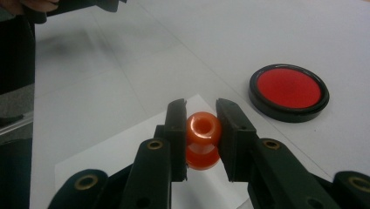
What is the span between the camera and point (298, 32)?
0.26 meters

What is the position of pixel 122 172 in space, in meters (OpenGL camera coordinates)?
(-0.022, -0.024, -0.067)

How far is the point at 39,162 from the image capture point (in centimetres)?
16.6

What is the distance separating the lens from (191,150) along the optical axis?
0.307 feet

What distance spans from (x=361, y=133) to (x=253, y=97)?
3.48 inches

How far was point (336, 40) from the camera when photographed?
0.793 ft

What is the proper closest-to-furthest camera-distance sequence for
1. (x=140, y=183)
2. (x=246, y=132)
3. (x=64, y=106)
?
1. (x=140, y=183)
2. (x=246, y=132)
3. (x=64, y=106)

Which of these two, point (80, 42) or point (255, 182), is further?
point (80, 42)

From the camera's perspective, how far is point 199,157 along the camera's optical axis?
9.3 centimetres

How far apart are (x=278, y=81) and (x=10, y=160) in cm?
36.7

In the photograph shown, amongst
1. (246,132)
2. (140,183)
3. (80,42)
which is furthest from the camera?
(80,42)

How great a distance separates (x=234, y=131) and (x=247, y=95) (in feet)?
0.43

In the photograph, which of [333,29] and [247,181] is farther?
[333,29]

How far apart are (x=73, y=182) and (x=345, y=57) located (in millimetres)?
284

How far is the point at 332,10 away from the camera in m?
0.29

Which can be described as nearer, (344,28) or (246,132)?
(246,132)

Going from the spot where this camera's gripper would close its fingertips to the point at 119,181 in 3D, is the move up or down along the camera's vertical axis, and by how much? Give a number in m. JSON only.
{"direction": "down", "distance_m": 0.020}

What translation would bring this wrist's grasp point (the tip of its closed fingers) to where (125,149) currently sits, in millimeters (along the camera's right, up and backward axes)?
(-61, -33, -54)

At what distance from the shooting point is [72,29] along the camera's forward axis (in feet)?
1.12

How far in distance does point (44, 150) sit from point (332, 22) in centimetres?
39.0

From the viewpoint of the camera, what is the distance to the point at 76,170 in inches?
6.18

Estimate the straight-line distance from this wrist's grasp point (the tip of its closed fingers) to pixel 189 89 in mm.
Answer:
99

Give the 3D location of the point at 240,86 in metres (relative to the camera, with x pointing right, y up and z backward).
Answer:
(0.060, 0.019, -0.204)

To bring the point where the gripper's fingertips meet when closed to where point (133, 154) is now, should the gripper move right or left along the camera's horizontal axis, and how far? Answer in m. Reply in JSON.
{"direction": "left", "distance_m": 0.053}

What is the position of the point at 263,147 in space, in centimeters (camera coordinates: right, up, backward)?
(2.9, -1.6, -6.8)

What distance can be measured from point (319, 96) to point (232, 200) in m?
0.12

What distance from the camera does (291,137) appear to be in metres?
0.16
